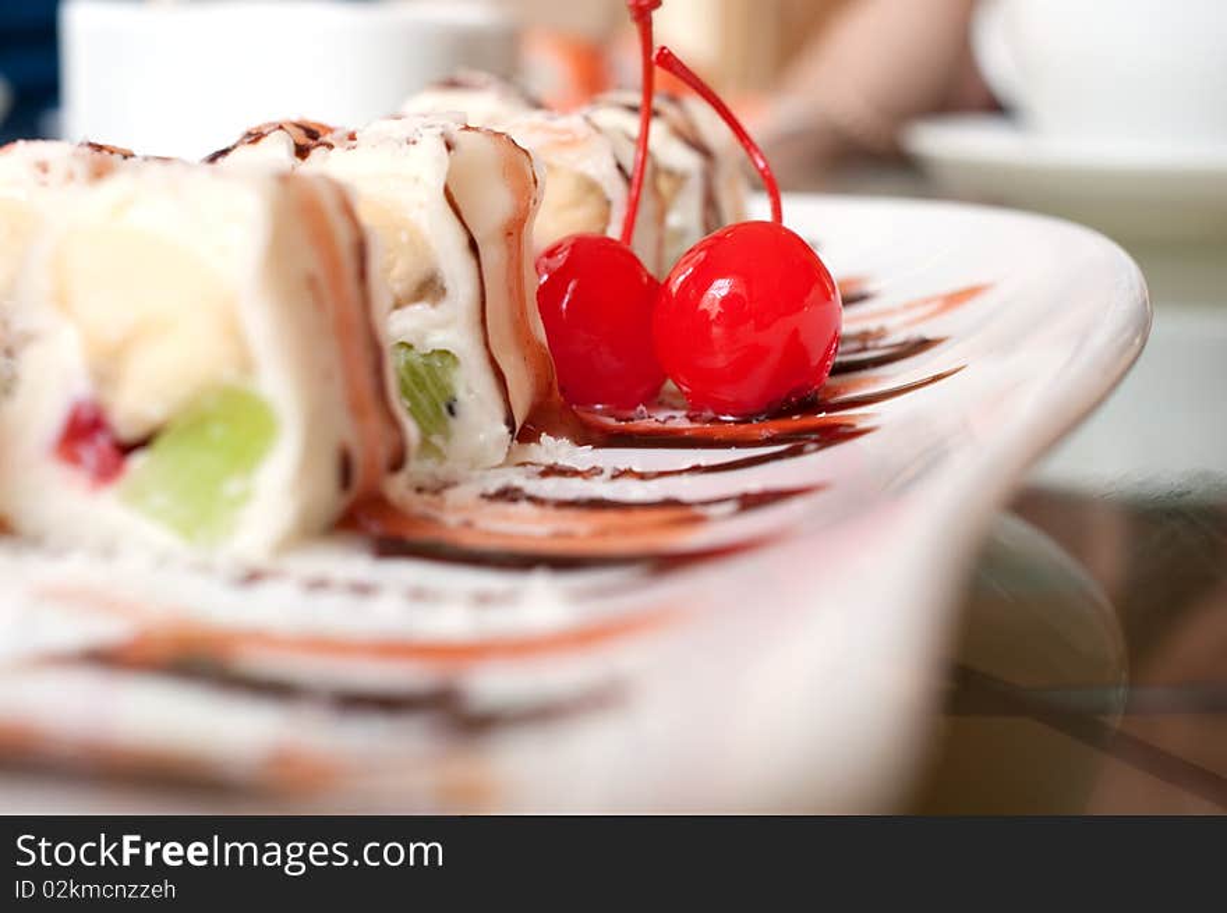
What is the depth value of the cherry stem at (732, 124), in centimeters? Number only.
=> 28.7
Give me the width of the red maraschino cherry at (745, 304), please. Use centimeters. Number only.
=> 2.2
Which lies at a shorter distance from the camera: the red maraschino cherry at (745, 304) or the red fruit piece at (91, 445)?
=> red fruit piece
Need depth of the kiwi slice at (202, 464) from the camera. Use centimeters. Number only.
=> 20.2
Let me know the depth of the sliced dessert roll at (445, 276). Use centimeters. Number only.
=> 23.6
